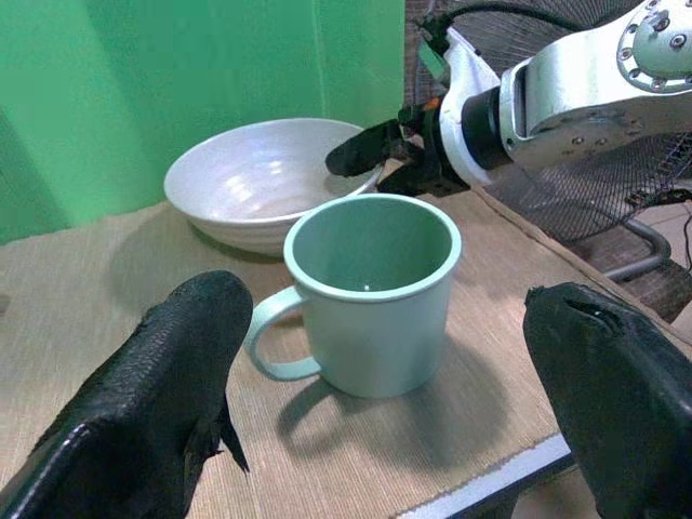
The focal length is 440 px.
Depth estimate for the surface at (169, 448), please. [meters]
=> 0.064 m
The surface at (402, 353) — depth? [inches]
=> 8.3 in
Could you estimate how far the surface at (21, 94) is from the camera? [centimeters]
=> 33.2 cm
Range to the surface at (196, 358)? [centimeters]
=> 7.2 cm
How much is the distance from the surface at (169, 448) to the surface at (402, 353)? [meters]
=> 0.157 m
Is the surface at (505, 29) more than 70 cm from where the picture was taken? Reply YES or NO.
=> NO
